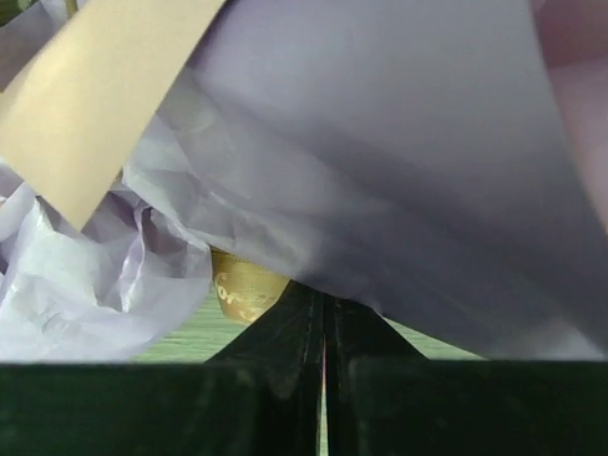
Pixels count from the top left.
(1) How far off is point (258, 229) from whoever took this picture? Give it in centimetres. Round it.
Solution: 11 centimetres
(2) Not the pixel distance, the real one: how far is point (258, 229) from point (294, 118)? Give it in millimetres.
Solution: 34 millimetres
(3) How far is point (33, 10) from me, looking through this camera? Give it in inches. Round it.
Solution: 5 inches
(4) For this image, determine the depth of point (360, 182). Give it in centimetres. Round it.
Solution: 9 centimetres
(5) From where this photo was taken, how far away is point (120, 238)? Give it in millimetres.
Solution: 136 millimetres
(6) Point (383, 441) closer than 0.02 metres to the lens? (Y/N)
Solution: N
